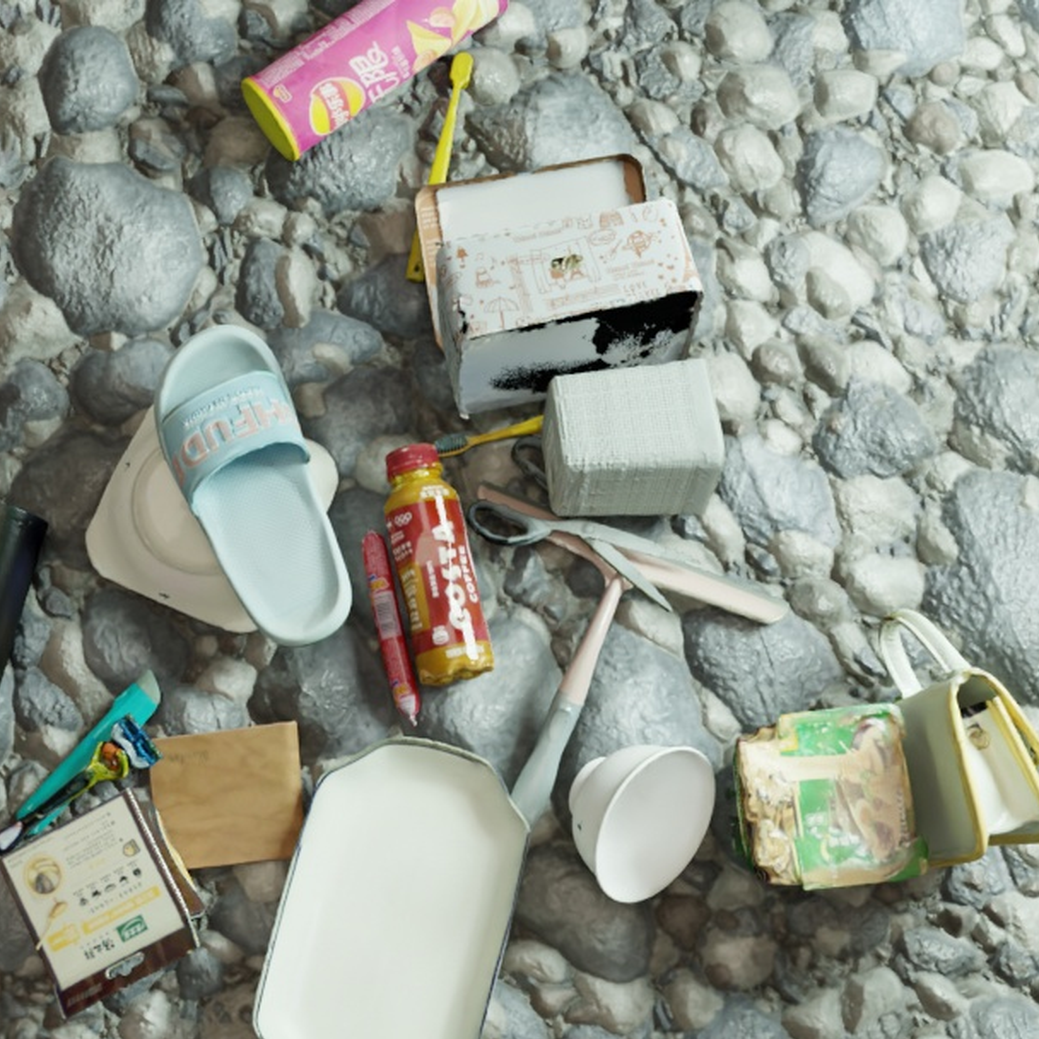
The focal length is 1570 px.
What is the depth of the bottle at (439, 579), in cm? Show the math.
Opposite edges: (410, 443), (459, 681)
Physical size ≈ 17.9 cm
Size in the image = sqrt((459 - 410)^2 + (681 - 443)^2) = 243 px
Distance from the camera = focal length * physical size / size in the image = 1570 * 17.9 / 243 = 115.7 cm
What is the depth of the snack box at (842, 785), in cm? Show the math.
Opposite edges: (737, 797), (912, 797)
Physical size ≈ 12.1 cm
Size in the image = 912 - 737 = 175 px
Distance from the camera = focal length * physical size / size in the image = 1570 * 12.1 / 175 = 108.6 cm
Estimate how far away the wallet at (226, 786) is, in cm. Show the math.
Opposite edges: (150, 795), (304, 795)
Physical size ≈ 11.3 cm
Size in the image = 304 - 150 = 154 px
Distance from the camera = focal length * physical size / size in the image = 1570 * 11.3 / 154 = 115.2 cm
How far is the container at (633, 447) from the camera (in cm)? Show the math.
Opposite edges: (542, 438), (724, 438)
Physical size ≈ 13.2 cm
Size in the image = 724 - 542 = 182 px
Distance from the camera = focal length * physical size / size in the image = 1570 * 13.2 / 182 = 113.9 cm
